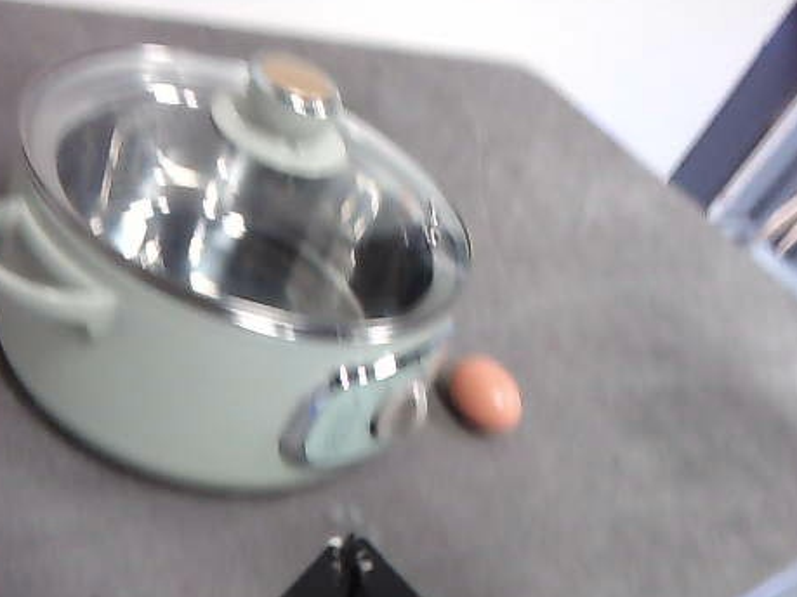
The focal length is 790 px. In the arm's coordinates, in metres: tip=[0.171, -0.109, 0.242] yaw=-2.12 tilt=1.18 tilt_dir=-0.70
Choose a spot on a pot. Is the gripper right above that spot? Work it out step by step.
Pot: pixel (155, 363)
Spot straight below the gripper: below the picture
Offset right in the picture ≈ -0.041 m
Offset up in the picture ≈ 0.187 m
Picture right, in the arm's axes = (cos(yaw), sin(yaw)) = (cos(-2.12), sin(-2.12)) = (-0.522, -0.853)
Picture up, in the arm's axes = (-sin(yaw), cos(yaw)) = (0.853, -0.522)
Move = offset right × picture right + offset up × picture up = -0.041 × (-0.522, -0.853) + 0.187 × (0.853, -0.522) = (0.181, -0.063) m
Target = tip + move = (0.171, -0.109) + (0.181, -0.063) = (0.352, -0.172) m
Distance to move = √(0.181² + (-0.063)²) = 0.192 m
Lined up (within 0.02 m)? 0.192 ≥ 0.02, so no
